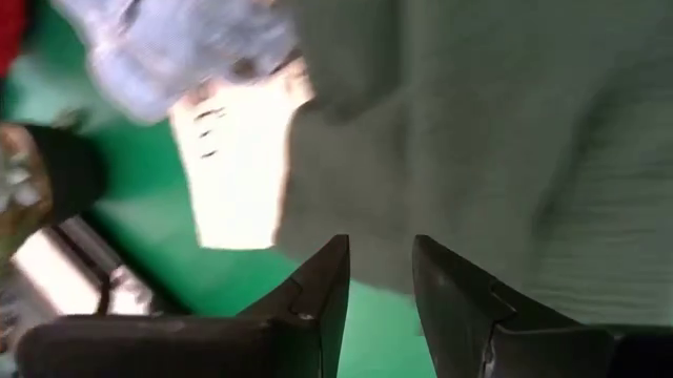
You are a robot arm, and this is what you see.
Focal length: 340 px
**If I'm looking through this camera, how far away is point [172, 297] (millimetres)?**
325mm.

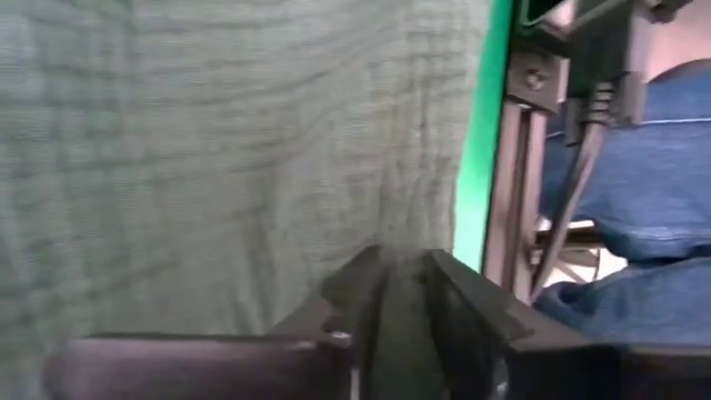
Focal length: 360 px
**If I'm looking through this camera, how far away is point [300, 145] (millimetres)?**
93mm.

